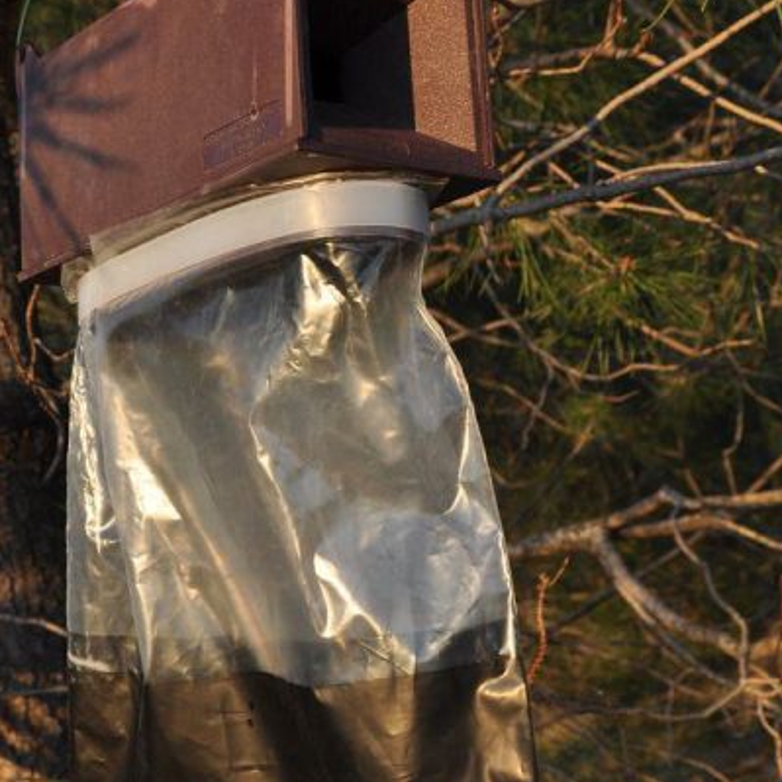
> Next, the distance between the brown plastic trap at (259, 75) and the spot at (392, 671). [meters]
0.238
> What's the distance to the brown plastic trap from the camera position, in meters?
0.771
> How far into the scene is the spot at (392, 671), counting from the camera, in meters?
0.784
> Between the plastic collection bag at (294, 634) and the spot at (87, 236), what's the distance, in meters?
0.191
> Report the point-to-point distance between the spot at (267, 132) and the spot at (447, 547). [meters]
0.178
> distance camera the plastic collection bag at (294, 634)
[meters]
0.804
